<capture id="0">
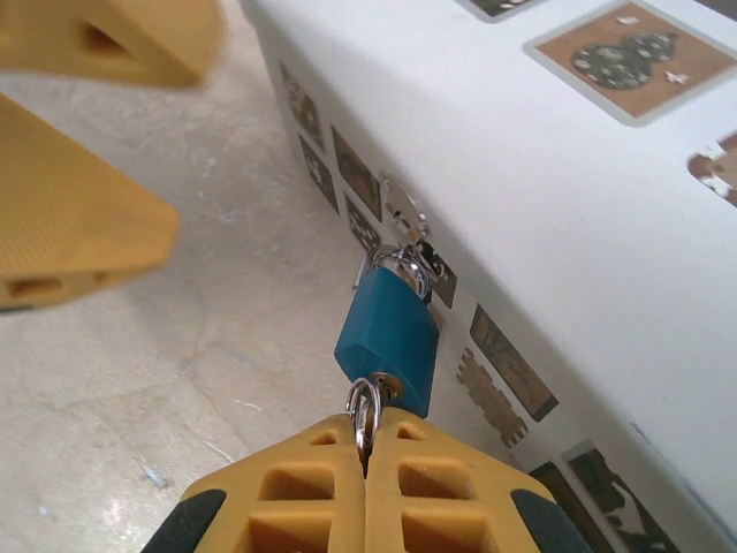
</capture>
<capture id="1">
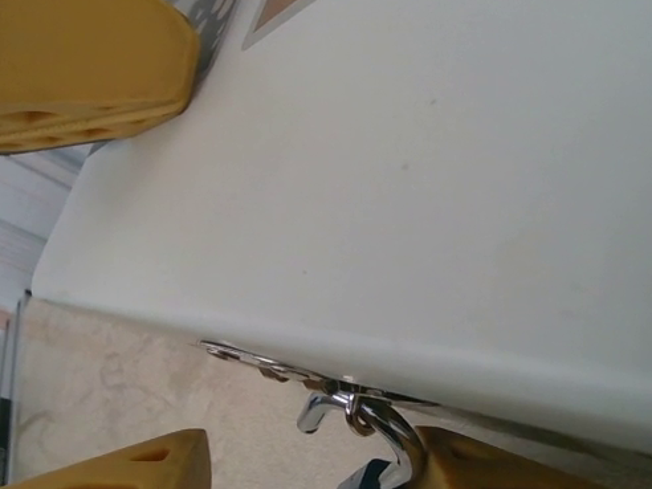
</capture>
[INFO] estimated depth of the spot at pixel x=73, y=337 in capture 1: 39.4 centimetres.
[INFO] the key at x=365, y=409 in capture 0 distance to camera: 8.4 centimetres.
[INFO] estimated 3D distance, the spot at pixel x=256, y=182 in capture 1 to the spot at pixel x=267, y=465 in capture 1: 12.2 centimetres.
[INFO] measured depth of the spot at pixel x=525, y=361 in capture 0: 9.6 centimetres.
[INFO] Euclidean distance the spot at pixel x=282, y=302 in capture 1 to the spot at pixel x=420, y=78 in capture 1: 2.9 centimetres.
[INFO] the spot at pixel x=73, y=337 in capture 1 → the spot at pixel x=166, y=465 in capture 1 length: 36.6 centimetres.
